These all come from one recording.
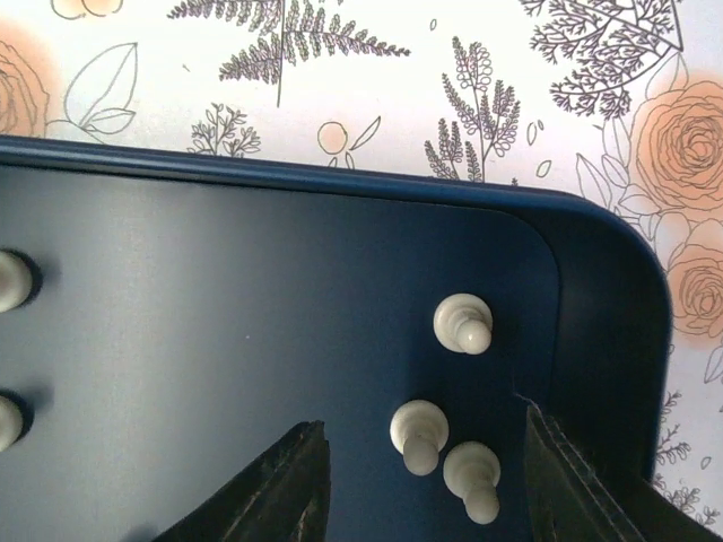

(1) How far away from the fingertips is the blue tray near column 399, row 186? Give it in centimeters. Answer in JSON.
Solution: {"estimate_cm": 5.2}
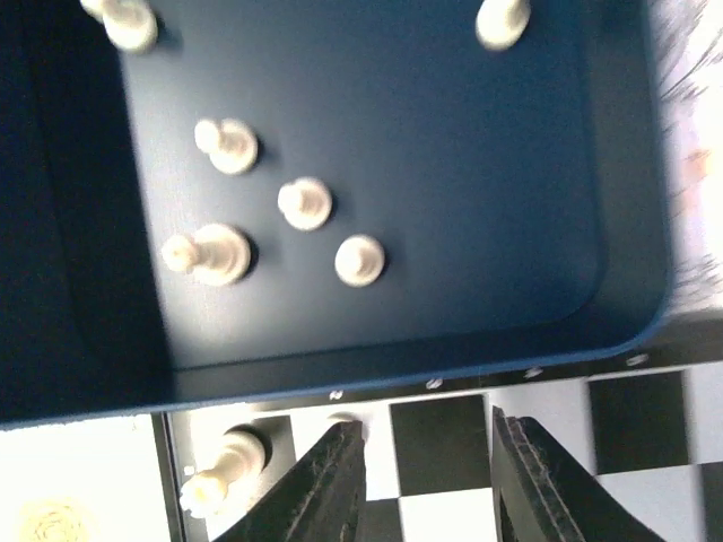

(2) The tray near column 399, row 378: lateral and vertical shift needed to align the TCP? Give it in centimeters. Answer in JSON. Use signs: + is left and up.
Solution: {"left_cm": 0.9, "up_cm": 0.0}
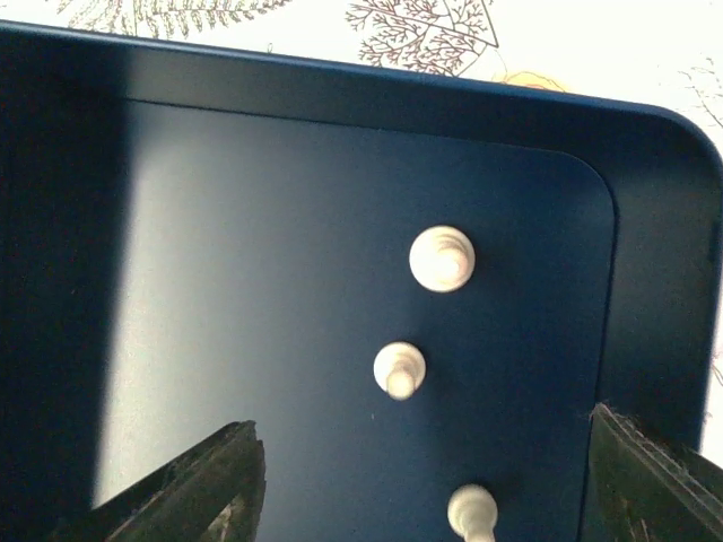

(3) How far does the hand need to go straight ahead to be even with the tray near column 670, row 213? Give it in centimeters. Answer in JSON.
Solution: {"estimate_cm": 5.0}
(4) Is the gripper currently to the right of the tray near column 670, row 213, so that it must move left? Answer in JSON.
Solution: {"estimate": false}
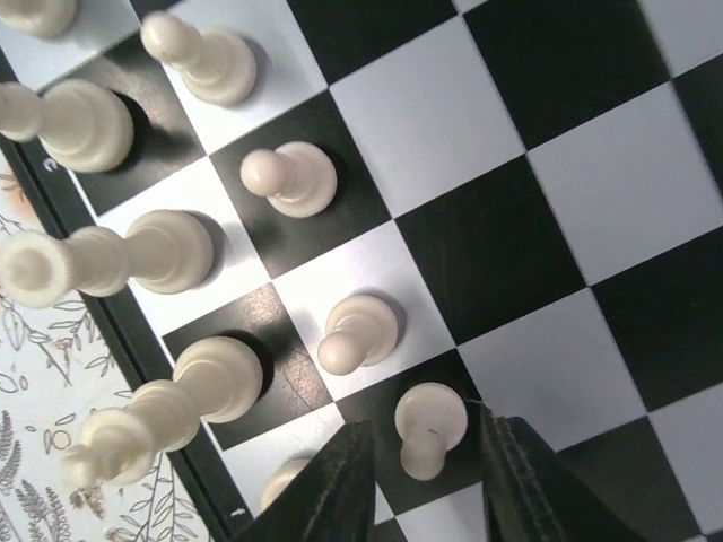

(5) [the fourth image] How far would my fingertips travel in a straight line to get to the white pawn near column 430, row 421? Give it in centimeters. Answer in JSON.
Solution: {"estimate_cm": 0.8}
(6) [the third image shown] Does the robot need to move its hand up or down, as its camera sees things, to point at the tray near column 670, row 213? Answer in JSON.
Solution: {"estimate": "up"}
